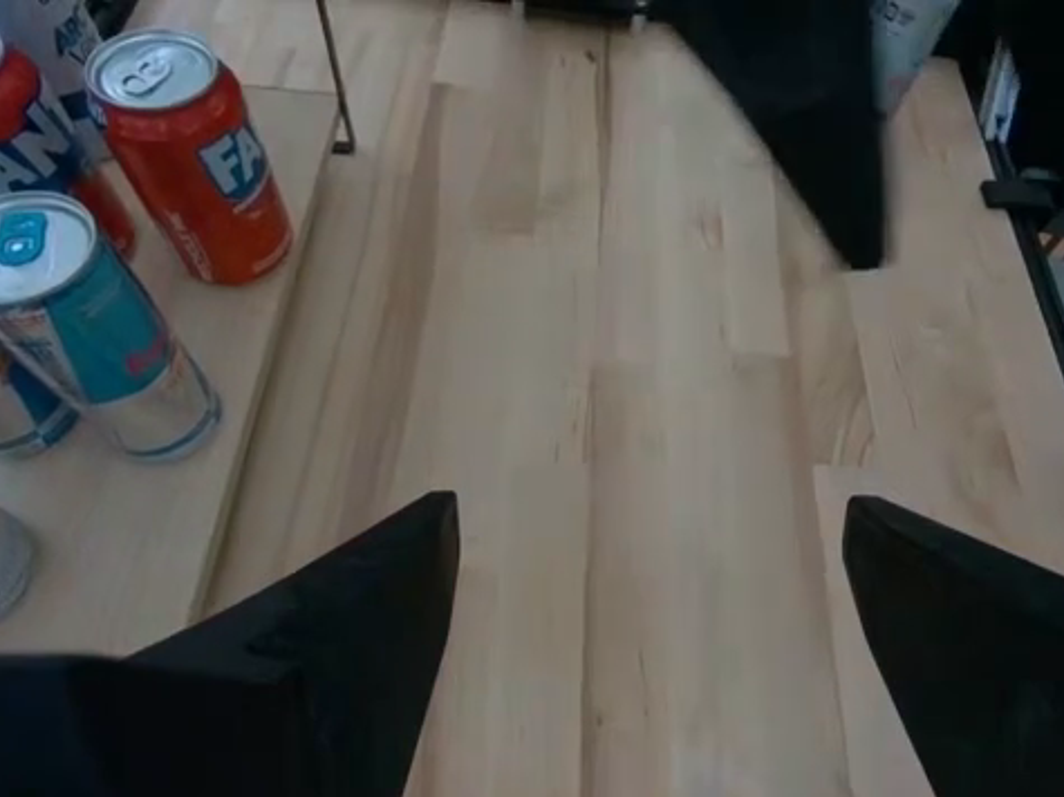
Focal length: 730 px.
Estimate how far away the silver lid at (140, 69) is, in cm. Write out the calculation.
Physical span ≈ 5.7 cm
Edge pixels: (86, 69), (218, 69)
Span in the image = 218 − 86 = 132 px
Depth = focal length × physical span / span in the image = 730 × 5.7 / 132 = 31.5 cm
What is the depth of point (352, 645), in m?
0.068
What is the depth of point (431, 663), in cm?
9.2
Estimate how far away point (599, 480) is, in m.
0.434
